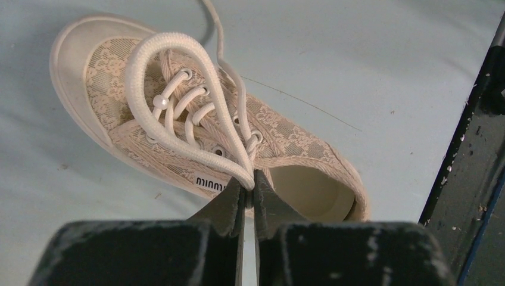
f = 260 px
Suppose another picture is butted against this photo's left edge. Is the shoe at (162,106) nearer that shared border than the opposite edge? yes
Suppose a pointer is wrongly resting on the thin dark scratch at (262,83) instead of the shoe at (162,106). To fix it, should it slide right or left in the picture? left
